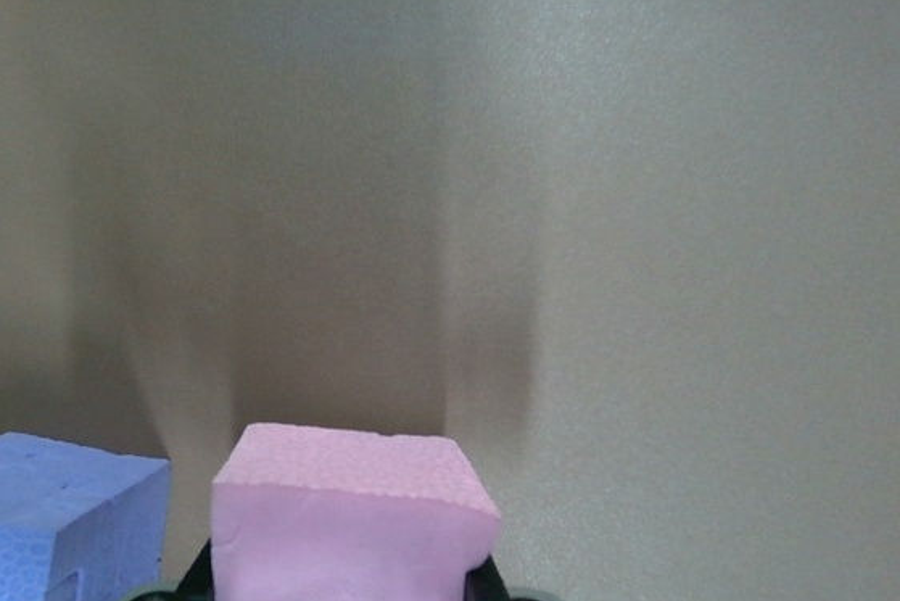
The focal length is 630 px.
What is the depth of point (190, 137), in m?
0.19
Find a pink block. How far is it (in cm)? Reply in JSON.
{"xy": [350, 534], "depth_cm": 12.3}
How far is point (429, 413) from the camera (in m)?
0.19
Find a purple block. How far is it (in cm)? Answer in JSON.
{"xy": [4, 524], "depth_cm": 14.3}
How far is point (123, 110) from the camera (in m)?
0.20
